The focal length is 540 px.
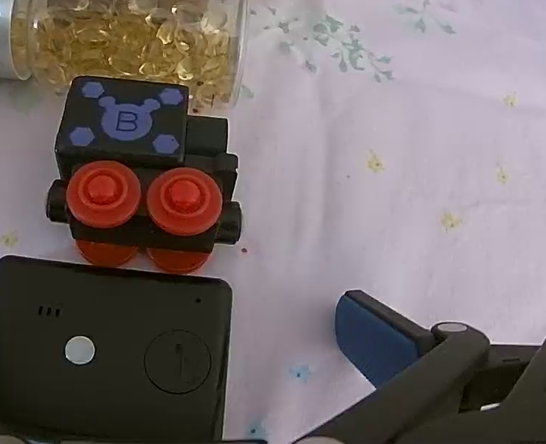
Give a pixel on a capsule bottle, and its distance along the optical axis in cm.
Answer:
(107,31), 14.8 cm

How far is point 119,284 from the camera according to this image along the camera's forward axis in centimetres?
14.2

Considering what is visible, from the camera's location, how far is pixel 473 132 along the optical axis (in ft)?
0.664

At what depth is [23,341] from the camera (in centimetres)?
12.9

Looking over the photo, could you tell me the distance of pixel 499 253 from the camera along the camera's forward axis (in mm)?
180

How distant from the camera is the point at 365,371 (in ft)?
0.412

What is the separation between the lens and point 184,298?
14.5cm

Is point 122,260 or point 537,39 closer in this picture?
point 122,260

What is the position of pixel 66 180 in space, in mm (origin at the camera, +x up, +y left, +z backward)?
(11, 56, -142)

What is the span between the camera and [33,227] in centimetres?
15.2

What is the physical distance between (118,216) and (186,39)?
0.060 meters

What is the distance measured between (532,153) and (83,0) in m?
0.178

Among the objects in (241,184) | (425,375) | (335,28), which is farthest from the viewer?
(335,28)

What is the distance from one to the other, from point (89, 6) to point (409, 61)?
0.130m

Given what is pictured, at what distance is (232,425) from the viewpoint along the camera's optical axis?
13.9 centimetres

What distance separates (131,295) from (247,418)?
0.046 m

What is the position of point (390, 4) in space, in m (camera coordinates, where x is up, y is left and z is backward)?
(0.095, -0.056, -0.227)

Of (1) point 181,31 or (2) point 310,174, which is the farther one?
(2) point 310,174
